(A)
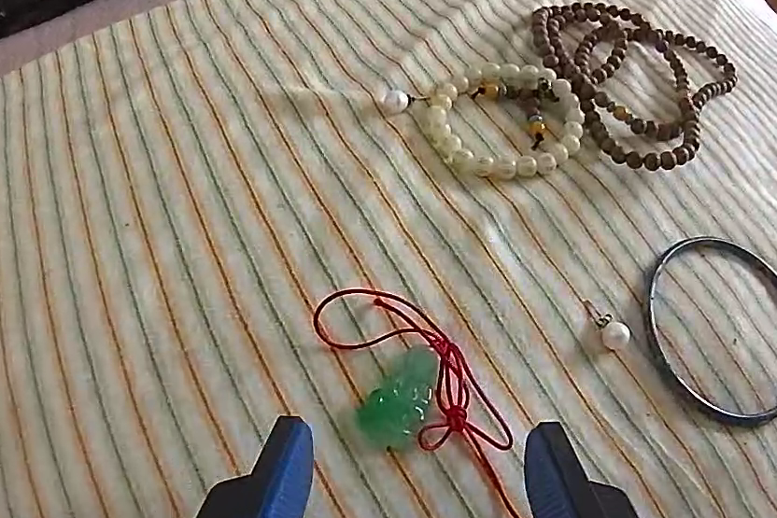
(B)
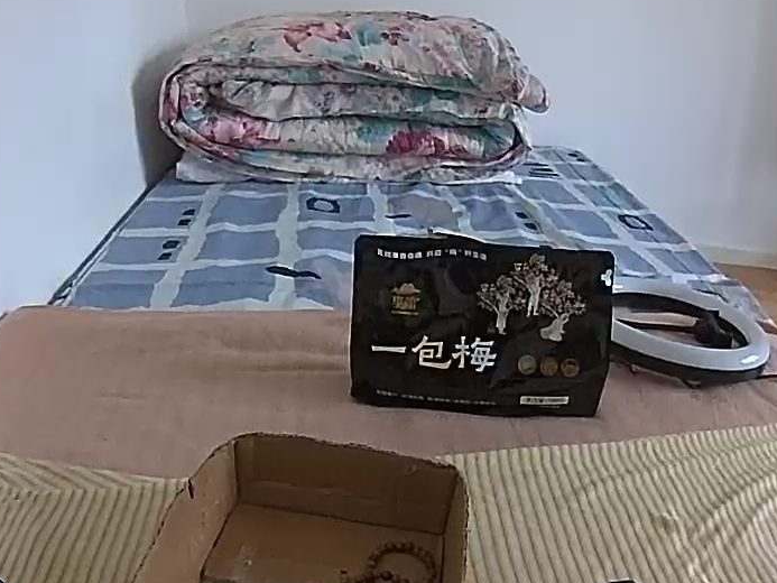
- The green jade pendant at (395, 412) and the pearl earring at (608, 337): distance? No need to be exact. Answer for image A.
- 7 centimetres
